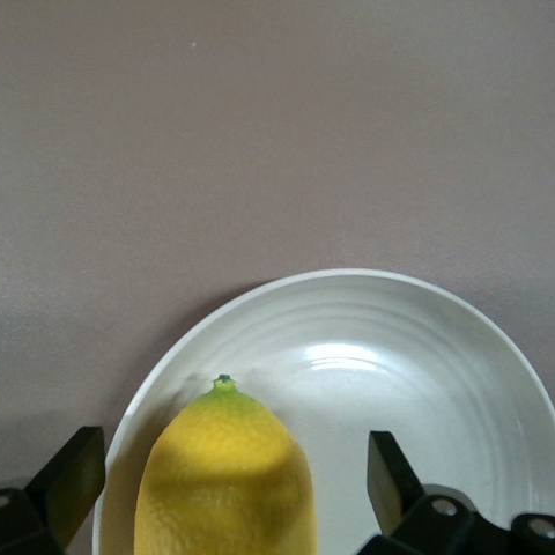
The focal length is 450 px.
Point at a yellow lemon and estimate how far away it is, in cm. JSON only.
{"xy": [227, 485], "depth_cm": 13.4}
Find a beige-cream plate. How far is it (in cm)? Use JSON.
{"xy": [424, 370], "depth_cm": 19.9}
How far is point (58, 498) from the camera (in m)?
0.117
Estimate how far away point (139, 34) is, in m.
0.197
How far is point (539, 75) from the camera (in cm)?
23.3
